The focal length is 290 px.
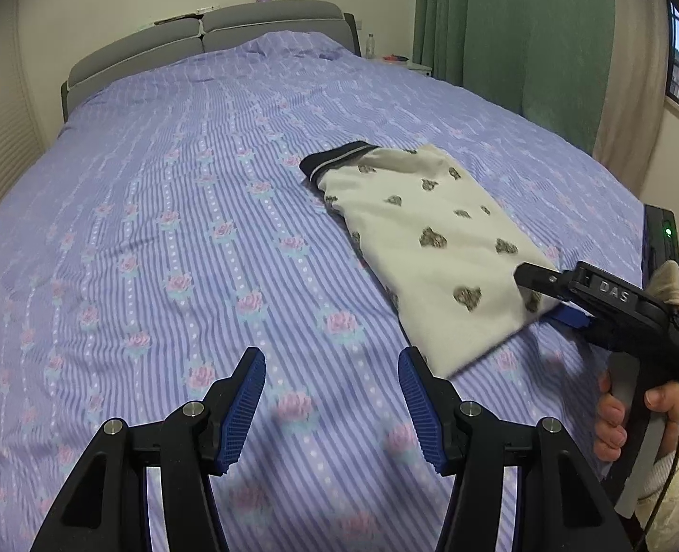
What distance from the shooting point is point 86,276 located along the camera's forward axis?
0.209m

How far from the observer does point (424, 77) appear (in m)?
0.812

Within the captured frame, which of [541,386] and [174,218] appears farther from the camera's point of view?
[174,218]

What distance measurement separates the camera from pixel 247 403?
0.089m

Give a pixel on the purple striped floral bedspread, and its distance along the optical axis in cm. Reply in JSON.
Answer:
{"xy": [184, 223], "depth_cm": 25.5}

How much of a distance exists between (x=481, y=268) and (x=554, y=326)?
9.8cm

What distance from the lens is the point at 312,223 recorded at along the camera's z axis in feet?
0.863

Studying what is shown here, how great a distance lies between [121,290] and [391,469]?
0.253m

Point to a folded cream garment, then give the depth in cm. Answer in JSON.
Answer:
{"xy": [435, 246], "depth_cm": 22.4}

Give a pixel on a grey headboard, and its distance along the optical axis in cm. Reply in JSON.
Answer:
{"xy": [203, 47], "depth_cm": 110.1}

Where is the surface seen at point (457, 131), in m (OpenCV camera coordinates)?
(0.205, -0.251, 0.432)

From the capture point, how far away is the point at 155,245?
23.7 centimetres

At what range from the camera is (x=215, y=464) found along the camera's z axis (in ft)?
0.186

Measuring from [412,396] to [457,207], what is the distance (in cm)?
22.8

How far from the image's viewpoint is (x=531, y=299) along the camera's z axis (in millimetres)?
200

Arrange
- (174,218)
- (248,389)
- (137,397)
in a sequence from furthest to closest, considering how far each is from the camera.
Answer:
1. (174,218)
2. (137,397)
3. (248,389)

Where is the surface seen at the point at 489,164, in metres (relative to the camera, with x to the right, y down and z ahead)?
(0.218, -0.161, 0.360)

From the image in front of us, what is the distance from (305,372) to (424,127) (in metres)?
0.426

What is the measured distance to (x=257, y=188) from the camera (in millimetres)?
289

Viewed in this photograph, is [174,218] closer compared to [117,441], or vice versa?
[117,441]
